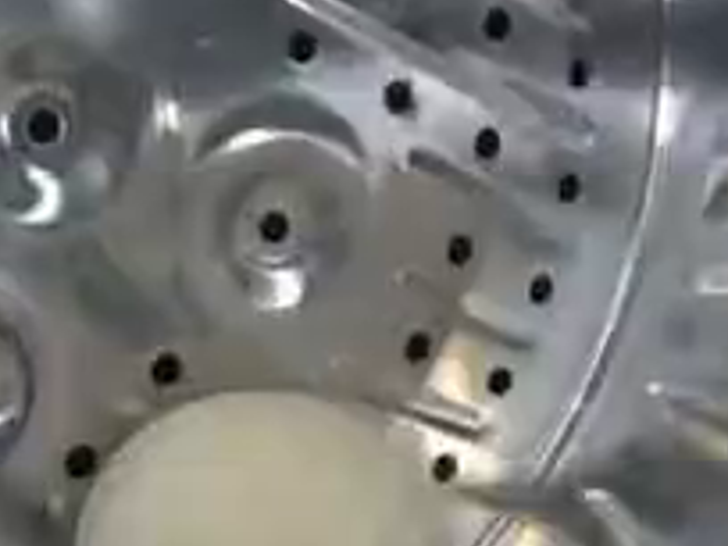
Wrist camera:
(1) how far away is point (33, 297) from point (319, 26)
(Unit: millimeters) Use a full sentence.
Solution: Going straight from point (319, 26) to point (33, 297) covers 77 millimeters.
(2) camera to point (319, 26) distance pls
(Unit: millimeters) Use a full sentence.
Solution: The z-distance from the camera to point (319, 26) is 231 millimeters.
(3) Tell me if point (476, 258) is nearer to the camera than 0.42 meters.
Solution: Yep.
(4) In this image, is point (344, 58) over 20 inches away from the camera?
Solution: Nope.
